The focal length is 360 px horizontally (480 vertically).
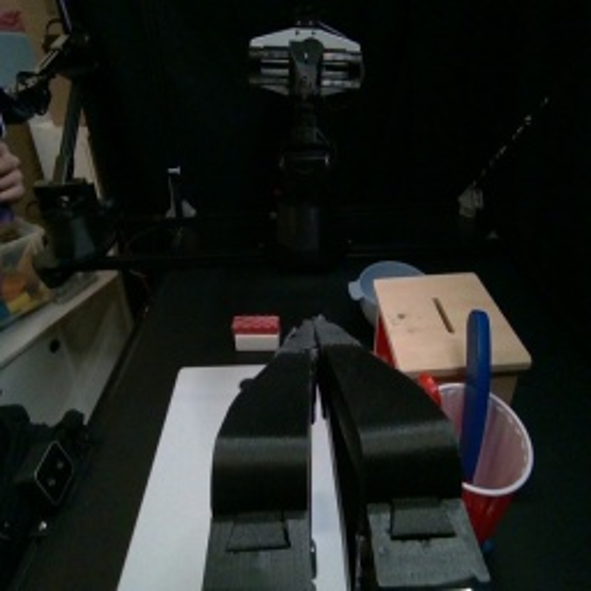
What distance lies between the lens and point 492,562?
1.165ft

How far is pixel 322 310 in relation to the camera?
649 millimetres

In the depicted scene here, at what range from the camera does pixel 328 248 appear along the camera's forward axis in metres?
0.742

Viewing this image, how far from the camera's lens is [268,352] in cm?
57.4

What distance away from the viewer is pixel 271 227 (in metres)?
0.897
